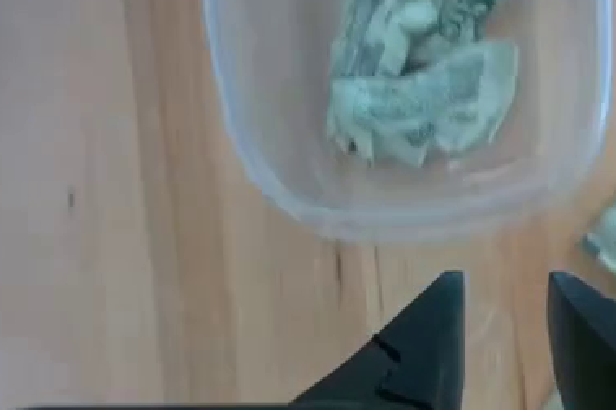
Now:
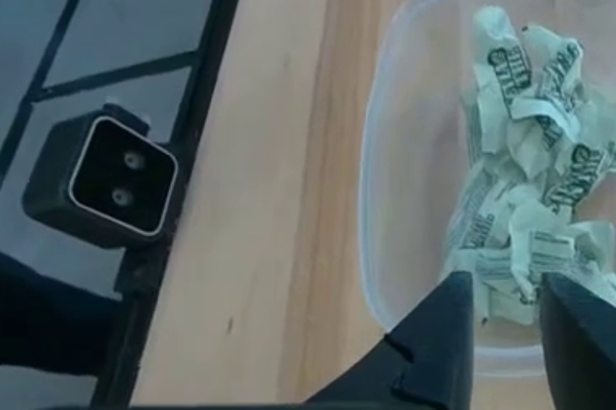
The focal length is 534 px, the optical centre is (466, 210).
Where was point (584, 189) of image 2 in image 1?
[487, 5]
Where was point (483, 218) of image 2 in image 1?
[371, 47]
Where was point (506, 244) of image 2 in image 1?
[399, 76]
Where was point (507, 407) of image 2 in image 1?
[418, 255]
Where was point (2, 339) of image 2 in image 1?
out of view
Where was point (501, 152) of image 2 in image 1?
out of view
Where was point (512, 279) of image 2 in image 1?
[416, 121]
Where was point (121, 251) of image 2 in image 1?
out of view
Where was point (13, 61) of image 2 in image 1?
out of view
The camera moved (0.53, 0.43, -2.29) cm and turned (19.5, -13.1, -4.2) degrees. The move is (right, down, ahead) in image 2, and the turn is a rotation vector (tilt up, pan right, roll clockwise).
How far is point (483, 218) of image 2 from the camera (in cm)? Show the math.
Match in image 1: (371, 47)
Lens distortion: small
Corrected for the turn = (371, 47) rotated by (-19.5, 13.1, 4.2) degrees = (502, 233)
Parallax in x = 502 − 483 = 19 px
Pixels from centre = 502 − 466 = 36 px
Depth = (focal length × move right − pixels from centre × move ahead) / parallax = (534 × 0.53 − 36 × (-2.29)) / 19 = (283.02 − (-82.44)) / 19 = 365.46 / 19 = 19.2 cm
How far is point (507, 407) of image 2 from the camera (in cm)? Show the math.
Match in image 1: (418, 255)
Lens distortion: small
Corrected for the turn = (418, 255) rotated by (-19.5, 13.1, 4.2) degrees = (532, 453)
Parallax in y = 453 − 407 = 46 px
Pixels from centre = 453 − 210 = 243 px
Depth = (focal length × move down − pixels from centre × move ahead) / parallax = (534 × 0.43 − 243 × (-2.29)) / 46 = (229.62 − (-556.47)) / 46 = 786.09 / 46 = 17.1 cm
